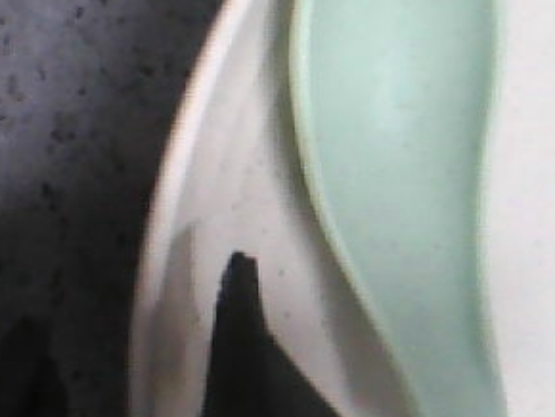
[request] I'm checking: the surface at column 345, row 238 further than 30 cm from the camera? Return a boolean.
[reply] False
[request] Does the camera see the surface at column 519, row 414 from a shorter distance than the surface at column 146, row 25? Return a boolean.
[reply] False
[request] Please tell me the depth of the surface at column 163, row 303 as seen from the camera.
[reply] About 12.6 cm.
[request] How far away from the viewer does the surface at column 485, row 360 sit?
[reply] About 15.7 cm.
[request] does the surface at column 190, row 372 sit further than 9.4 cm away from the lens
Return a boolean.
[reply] True
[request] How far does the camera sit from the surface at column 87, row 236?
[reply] About 14.0 cm.
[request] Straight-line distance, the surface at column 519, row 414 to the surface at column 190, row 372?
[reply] About 7.0 cm.
